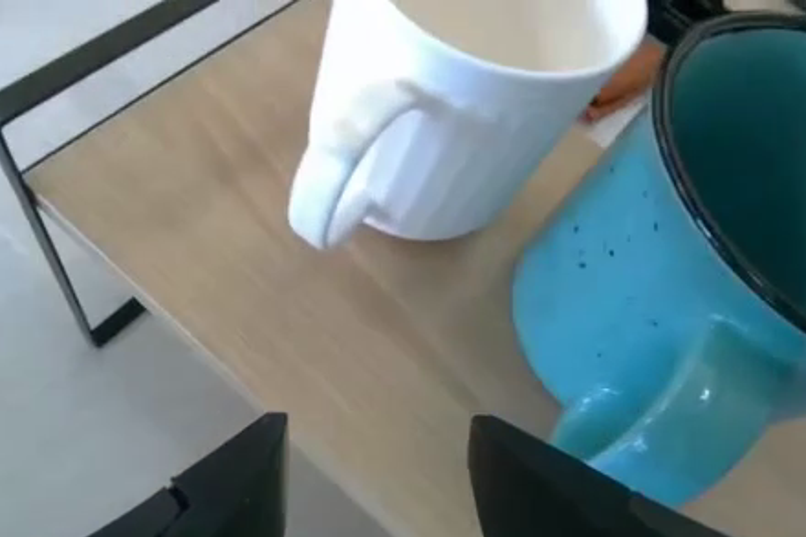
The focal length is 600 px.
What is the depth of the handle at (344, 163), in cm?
15.9
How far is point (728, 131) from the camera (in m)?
0.183
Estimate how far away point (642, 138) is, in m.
0.151
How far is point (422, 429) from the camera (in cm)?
20.2
